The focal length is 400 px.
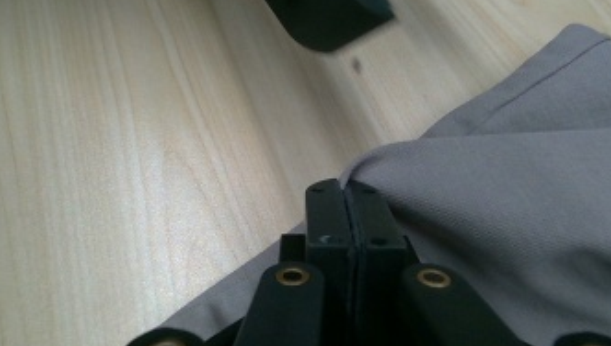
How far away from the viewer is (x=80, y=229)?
0.14 meters

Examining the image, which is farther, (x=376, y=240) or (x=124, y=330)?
(x=124, y=330)

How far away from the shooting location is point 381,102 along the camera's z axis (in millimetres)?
160

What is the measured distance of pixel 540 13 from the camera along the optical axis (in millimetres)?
180

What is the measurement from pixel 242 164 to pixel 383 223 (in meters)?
0.08

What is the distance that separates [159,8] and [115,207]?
0.10 m

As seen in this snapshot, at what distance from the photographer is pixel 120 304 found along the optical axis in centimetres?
12.6

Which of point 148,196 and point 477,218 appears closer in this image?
point 477,218

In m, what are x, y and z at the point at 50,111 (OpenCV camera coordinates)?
(-0.102, -0.025, 0.158)

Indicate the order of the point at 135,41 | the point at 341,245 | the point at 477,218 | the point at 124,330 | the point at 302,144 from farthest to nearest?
the point at 135,41
the point at 302,144
the point at 124,330
the point at 477,218
the point at 341,245

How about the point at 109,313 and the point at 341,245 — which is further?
the point at 109,313

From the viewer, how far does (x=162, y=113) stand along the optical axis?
158mm

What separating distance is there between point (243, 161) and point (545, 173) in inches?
3.79

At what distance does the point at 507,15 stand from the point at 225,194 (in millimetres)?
146

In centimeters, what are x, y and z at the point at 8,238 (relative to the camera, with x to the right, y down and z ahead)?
(-10.2, 2.3, 13.4)

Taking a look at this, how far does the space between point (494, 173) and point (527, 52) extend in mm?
91

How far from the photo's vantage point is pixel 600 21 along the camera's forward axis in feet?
0.58

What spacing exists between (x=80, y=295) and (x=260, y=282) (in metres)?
0.09

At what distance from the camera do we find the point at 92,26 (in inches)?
7.03

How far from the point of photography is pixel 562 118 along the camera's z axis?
0.482 feet

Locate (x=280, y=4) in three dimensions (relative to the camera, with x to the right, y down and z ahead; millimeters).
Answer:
(-6, -39, 92)

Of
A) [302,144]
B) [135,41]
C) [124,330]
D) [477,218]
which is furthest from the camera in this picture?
[135,41]

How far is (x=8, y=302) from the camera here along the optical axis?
0.12 meters
